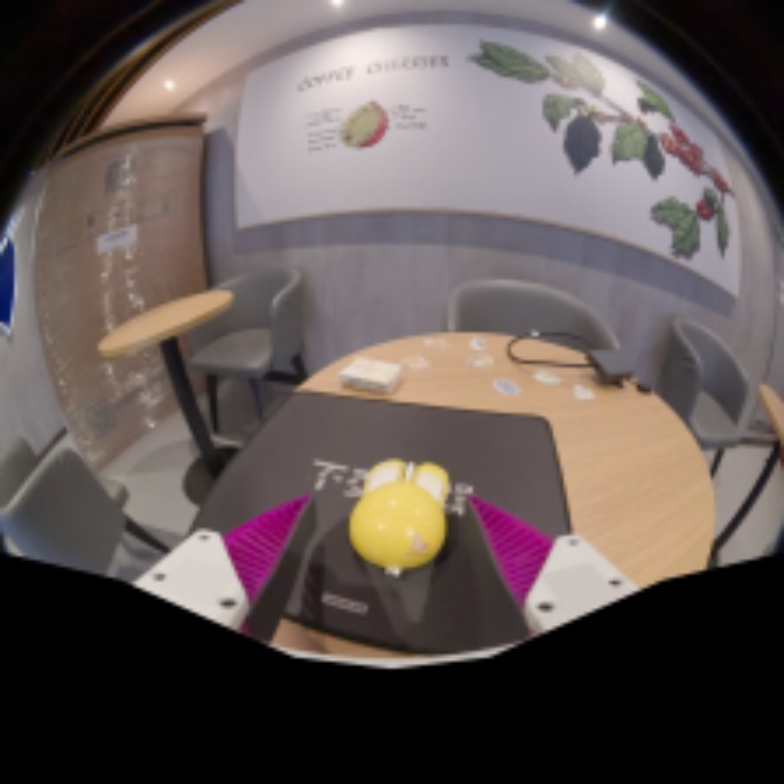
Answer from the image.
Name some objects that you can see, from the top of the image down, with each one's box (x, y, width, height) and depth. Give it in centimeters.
1. gray chair: [189, 270, 119, 160]; 150.7 cm
2. gray chair: [448, 280, 172, 70]; 105.2 cm
3. black power adapter: [584, 350, 50, 35]; 36.1 cm
4. white small box: [340, 357, 62, 35]; 35.8 cm
5. white sticker: [494, 378, 24, 18]; 37.3 cm
6. black mat: [196, 392, 374, 262]; 27.2 cm
7. yellow toy: [350, 458, 98, 116]; 15.8 cm

